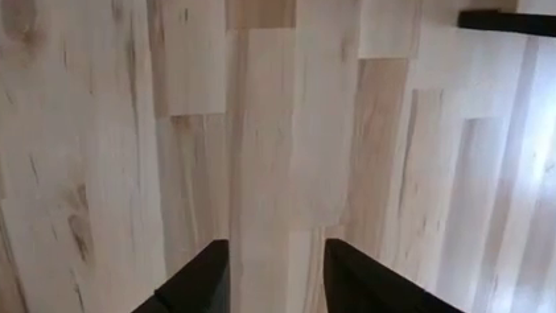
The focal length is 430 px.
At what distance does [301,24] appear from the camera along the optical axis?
0.270m

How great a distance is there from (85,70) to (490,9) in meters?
0.251

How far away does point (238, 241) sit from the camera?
0.964ft

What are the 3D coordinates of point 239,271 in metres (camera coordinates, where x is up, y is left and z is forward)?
(-0.082, 0.028, 0.301)

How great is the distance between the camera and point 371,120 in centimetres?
30.4

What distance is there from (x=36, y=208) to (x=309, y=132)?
0.178 m

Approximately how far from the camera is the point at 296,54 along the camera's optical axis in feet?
0.898

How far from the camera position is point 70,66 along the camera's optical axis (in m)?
0.231

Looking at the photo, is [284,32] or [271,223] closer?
[284,32]

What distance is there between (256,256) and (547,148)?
0.253 metres

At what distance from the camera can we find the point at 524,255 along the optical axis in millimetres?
392

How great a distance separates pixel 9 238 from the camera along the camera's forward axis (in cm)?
24.2

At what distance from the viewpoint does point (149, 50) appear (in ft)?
0.800

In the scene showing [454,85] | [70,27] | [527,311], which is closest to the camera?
[70,27]

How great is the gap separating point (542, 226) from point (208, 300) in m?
0.401

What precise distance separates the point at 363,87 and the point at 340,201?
3.18 inches

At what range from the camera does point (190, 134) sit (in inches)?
10.38

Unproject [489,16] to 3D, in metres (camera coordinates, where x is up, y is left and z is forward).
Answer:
(0.085, -0.129, 0.280)

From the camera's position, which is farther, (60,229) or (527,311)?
(527,311)

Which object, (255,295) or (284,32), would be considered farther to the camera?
(255,295)

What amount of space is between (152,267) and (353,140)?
0.531 ft

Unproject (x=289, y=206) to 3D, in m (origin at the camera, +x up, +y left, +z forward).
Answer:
(-0.035, -0.008, 0.300)

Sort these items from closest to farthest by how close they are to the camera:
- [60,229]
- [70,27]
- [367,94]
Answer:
[70,27] → [60,229] → [367,94]
